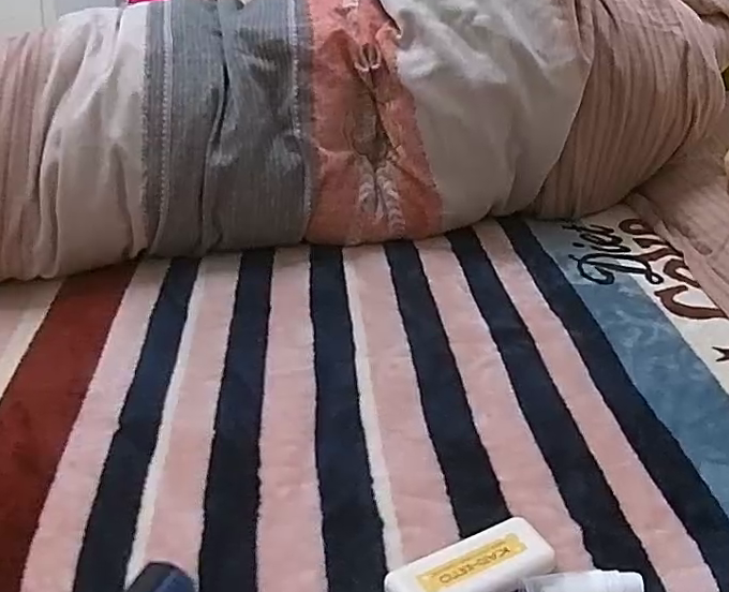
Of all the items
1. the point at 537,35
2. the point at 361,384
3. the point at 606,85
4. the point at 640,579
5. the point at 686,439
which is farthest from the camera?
the point at 606,85

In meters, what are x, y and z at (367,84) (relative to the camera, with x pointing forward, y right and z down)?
(0.584, -0.002, -0.195)

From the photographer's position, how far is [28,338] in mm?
512

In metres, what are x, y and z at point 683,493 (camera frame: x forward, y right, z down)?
(0.345, 0.188, 0.116)

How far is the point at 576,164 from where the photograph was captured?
63.5 cm

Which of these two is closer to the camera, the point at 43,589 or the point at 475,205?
the point at 43,589

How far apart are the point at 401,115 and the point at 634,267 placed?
270mm

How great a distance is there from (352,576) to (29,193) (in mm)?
426

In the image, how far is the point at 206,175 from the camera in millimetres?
559

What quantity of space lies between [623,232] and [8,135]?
62.5 cm

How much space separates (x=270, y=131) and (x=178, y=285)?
0.160m

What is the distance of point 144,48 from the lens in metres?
0.545

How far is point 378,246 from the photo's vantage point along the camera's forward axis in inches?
25.64

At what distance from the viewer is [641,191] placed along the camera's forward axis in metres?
0.728

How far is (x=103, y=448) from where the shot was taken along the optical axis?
15.61 inches

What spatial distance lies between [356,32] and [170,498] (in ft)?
1.401

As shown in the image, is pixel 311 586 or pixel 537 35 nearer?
pixel 311 586

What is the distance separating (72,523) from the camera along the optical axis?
1.105ft

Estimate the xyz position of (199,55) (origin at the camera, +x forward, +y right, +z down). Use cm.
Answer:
(55.4, -15.3, -21.7)

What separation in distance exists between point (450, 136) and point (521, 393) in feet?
0.824

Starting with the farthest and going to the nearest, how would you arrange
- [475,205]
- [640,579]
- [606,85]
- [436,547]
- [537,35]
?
1. [475,205]
2. [606,85]
3. [537,35]
4. [436,547]
5. [640,579]

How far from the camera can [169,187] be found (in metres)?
0.556

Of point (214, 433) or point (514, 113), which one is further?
point (514, 113)
